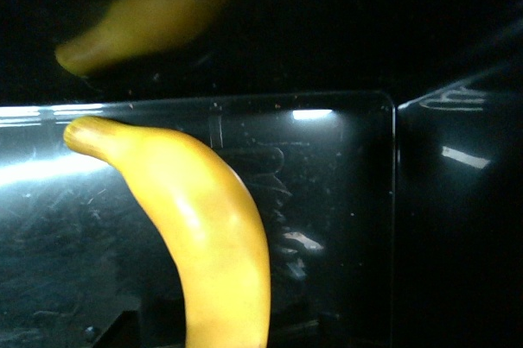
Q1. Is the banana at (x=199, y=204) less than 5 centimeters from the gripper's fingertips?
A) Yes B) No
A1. B) No

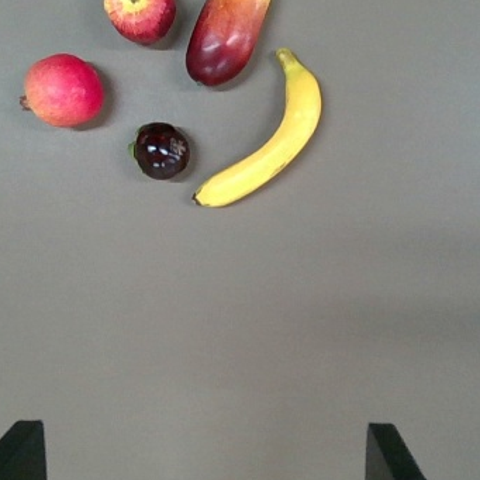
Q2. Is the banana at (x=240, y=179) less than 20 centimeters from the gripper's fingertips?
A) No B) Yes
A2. A) No

